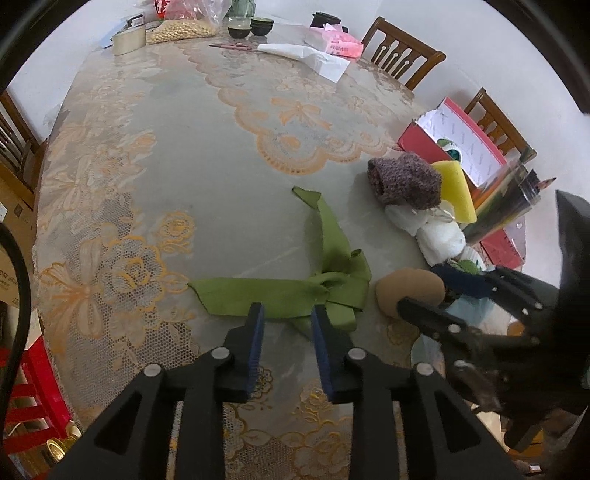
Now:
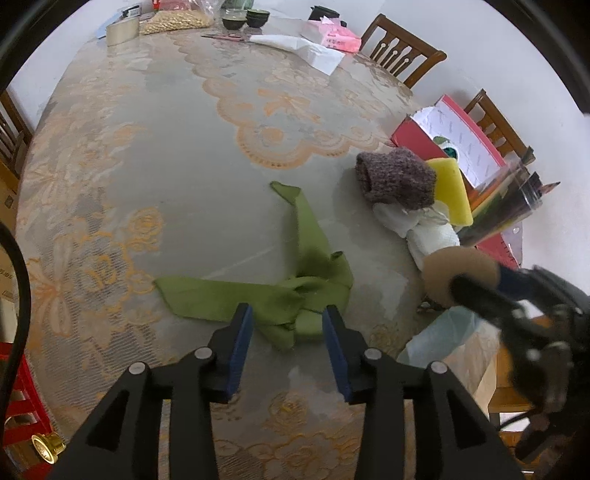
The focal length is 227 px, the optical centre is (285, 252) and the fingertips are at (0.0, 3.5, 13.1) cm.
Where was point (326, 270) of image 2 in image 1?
[348, 266]
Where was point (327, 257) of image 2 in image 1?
[347, 255]
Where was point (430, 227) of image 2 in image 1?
[437, 225]
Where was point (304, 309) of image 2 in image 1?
[329, 303]
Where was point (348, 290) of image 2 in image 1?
[367, 284]
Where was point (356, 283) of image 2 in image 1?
[374, 277]
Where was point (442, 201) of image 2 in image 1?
[447, 201]
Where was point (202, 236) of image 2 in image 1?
[232, 238]
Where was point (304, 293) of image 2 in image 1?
[329, 287]
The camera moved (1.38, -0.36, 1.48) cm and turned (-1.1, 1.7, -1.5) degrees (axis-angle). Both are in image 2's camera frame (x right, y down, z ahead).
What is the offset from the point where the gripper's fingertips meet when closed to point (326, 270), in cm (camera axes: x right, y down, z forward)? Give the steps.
Same point in image 1: (348, 266)
Lens distortion: too large to triangulate
Depth by eye: about 15.3 cm
Right of the camera = (x - centre x) * depth / focal length = (326 - 285) * 15.3 / 227 = 2.8 cm
Down from the camera = (y - centre y) * depth / focal length = (270 - 252) * 15.3 / 227 = 1.2 cm
From the fingertips = (right, down, depth) - fingertips = (2.8, 1.2, 15.3) - (0.0, 3.5, 13.1) = (2.8, -2.3, 2.2) cm
If I closed now, would that point be between the fingertips? no
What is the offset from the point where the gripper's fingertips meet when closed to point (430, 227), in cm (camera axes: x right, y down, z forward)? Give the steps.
Same point in image 1: (437, 225)
Lens distortion: too large to triangulate
Depth by eye: about 19.2 cm
Right of the camera: about 14.5 cm
Down from the camera: about -2.5 cm
From the fingertips = (right, down, depth) - fingertips = (14.5, -2.5, 19.2) - (0.0, 3.5, 13.1) = (14.5, -6.0, 6.1) cm
If I closed now, would that point be between the fingertips? no
